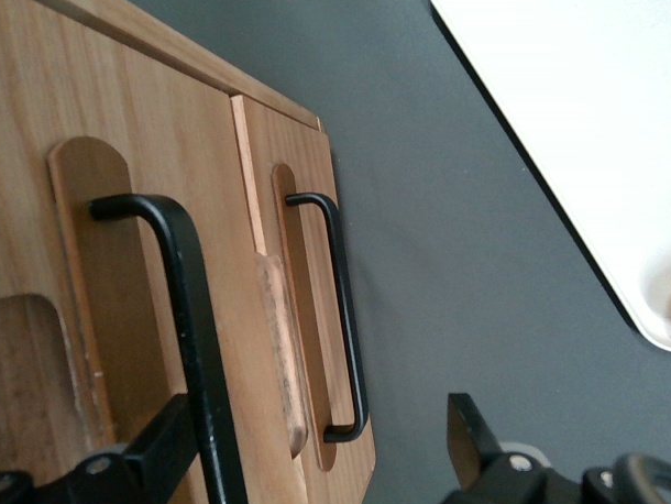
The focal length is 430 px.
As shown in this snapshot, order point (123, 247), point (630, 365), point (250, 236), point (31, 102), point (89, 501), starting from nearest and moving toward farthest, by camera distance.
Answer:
point (89, 501) < point (31, 102) < point (123, 247) < point (250, 236) < point (630, 365)

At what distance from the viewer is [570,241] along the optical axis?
1.138ft

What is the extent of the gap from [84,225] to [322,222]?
21.0 centimetres

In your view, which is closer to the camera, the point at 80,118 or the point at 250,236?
the point at 80,118

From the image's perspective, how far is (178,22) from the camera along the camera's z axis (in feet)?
1.423

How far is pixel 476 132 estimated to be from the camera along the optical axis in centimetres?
36.0

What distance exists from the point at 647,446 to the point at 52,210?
44.9 centimetres

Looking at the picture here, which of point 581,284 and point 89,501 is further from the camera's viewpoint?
point 581,284

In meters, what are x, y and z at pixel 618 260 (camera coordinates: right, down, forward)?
(0.229, 0.007, 0.335)

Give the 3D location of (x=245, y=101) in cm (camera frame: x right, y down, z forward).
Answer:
(-5.3, -8.9, 25.3)

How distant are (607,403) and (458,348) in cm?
13.1

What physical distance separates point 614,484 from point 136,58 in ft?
0.694

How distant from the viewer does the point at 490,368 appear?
38.1 cm

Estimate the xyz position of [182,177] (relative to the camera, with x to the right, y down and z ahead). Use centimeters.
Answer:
(-7.0, -3.4, 19.5)

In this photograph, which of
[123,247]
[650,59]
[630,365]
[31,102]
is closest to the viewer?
[31,102]

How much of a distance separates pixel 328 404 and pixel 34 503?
225 millimetres

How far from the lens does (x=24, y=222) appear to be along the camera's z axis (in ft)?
0.405

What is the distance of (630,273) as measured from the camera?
33.3 centimetres

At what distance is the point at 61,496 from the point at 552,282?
0.360 metres

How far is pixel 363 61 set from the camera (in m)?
0.382

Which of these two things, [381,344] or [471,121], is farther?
[381,344]

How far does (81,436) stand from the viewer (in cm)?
13.3

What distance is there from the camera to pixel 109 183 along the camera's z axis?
151 millimetres
